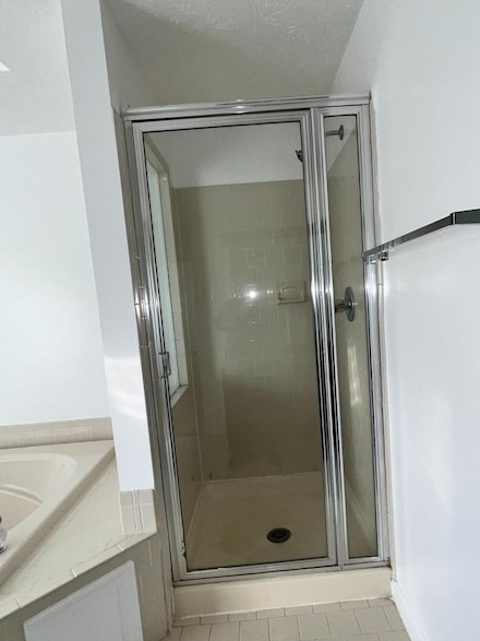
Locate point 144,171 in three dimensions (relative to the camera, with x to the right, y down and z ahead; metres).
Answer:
(-0.35, -0.55, 1.61)

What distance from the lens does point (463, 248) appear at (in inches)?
35.3

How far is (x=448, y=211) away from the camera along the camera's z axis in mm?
956

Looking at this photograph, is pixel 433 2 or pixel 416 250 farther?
pixel 416 250

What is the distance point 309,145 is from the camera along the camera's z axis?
1595mm

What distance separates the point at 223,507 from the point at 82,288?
140cm

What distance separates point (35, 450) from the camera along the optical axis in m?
2.35

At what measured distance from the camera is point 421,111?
3.53 ft

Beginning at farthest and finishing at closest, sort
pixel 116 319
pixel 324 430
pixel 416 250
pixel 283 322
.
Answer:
pixel 283 322 > pixel 324 430 > pixel 116 319 > pixel 416 250

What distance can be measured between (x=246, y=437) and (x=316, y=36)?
1947 mm

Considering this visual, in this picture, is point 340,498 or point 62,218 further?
point 62,218

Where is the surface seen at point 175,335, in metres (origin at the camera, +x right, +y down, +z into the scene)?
(-0.28, 0.07, 1.87)

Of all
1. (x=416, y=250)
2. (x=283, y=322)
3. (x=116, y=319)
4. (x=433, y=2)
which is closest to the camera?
(x=433, y=2)

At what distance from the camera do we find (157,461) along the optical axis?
5.17ft

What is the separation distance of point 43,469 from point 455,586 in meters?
1.97

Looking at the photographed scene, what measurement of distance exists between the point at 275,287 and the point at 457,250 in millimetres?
1214

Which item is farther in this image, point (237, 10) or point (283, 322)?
point (283, 322)

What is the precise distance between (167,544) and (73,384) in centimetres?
117

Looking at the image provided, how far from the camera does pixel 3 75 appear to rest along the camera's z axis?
1798 millimetres

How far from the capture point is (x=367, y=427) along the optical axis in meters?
1.67

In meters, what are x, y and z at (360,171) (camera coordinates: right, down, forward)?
(0.45, -0.55, 1.57)

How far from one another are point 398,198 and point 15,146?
2051 mm

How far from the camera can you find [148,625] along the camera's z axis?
1.49 metres
